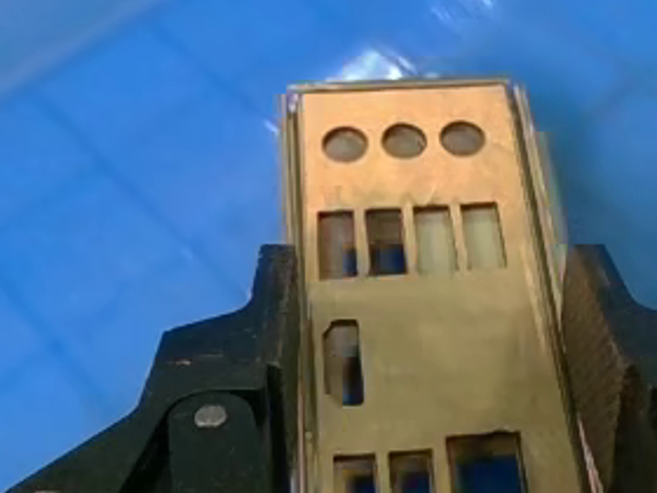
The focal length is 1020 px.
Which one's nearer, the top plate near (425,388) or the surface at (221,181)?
top plate near (425,388)
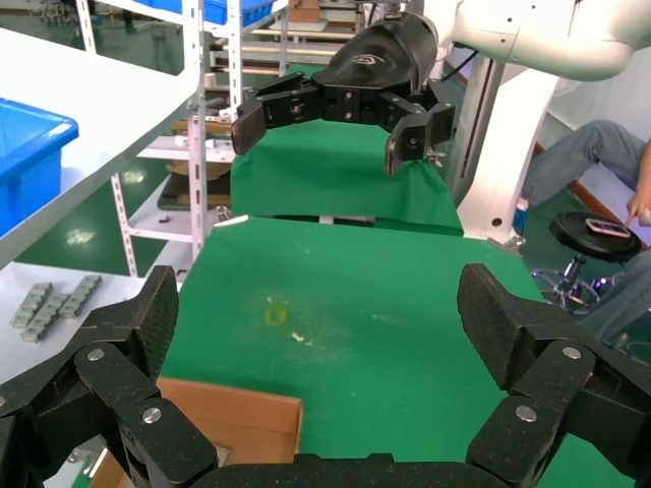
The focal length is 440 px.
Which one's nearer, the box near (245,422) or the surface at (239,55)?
box near (245,422)
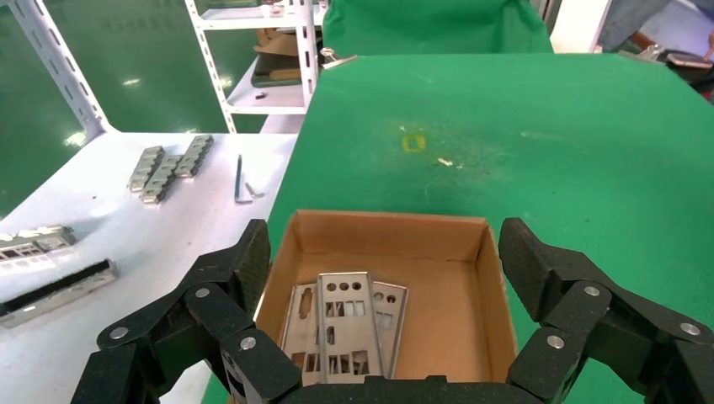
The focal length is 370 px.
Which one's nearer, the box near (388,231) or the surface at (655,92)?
box near (388,231)
